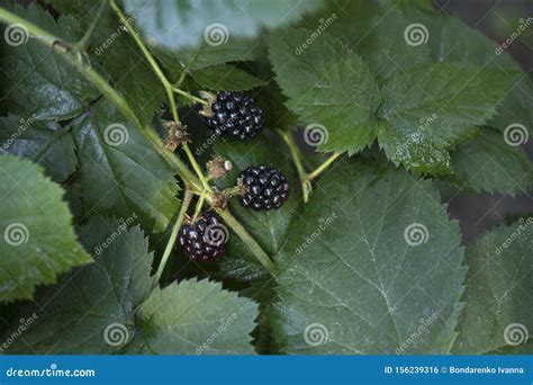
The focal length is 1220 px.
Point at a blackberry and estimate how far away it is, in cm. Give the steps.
Location: (235, 116)
Edges: (211, 109), (262, 124)
Span in the image = sqrt((262 - 211)^2 + (124 - 109)^2) = 53 px
Actual span ≈ 2.0 cm
Depth = focal length * actual span / span in the image = 1220 * 2.0 / 53 = 46.0 cm
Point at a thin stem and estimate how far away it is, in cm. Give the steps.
Location: (174, 233)
Edges: (156, 279), (189, 191)
Span in the image = sqrt((189 - 156)^2 + (279 - 191)^2) = 94 px
Actual span ≈ 3.5 cm
Depth = focal length * actual span / span in the image = 1220 * 3.5 / 94 = 45.4 cm
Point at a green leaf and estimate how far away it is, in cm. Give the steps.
Location: (370, 267)
Edges: (314, 352), (426, 181)
Span in the image = sqrt((426 - 314)^2 + (352 - 181)^2) = 204 px
Actual span ≈ 7.8 cm
Depth = focal length * actual span / span in the image = 1220 * 7.8 / 204 = 46.6 cm
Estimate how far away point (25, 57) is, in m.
0.469
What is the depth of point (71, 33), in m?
0.463
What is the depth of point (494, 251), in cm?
48.0
